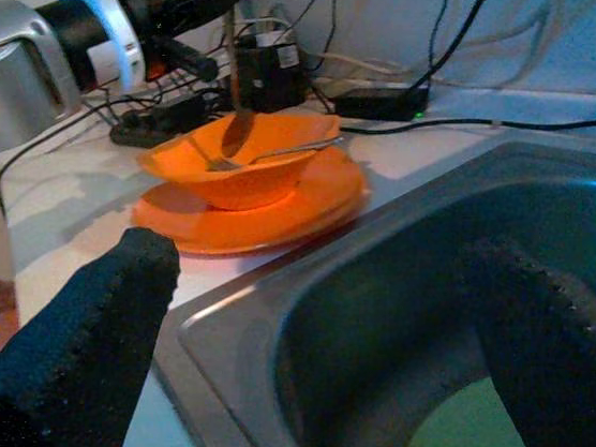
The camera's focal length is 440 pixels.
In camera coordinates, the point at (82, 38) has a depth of 24 cm.
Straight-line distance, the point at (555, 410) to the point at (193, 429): 18 cm.
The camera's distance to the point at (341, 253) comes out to 33 cm.
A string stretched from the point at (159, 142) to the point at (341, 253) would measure 42 cm.
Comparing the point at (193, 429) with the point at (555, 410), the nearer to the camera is the point at (555, 410).
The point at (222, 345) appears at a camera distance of 26 cm.
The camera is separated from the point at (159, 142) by 65 cm.
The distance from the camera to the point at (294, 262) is 33 cm.
